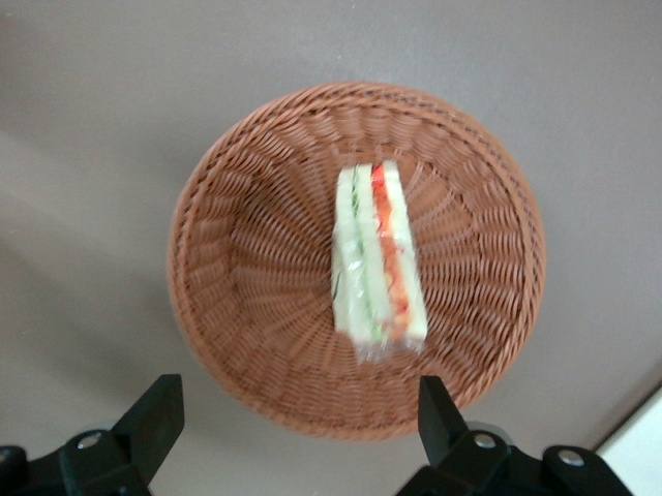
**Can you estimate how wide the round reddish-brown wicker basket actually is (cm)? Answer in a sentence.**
Side to side, the width of the round reddish-brown wicker basket is about 28.8 centimeters.

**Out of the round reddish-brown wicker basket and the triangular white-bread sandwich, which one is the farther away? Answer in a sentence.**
Between the round reddish-brown wicker basket and the triangular white-bread sandwich, the more distant from the lens is the round reddish-brown wicker basket.

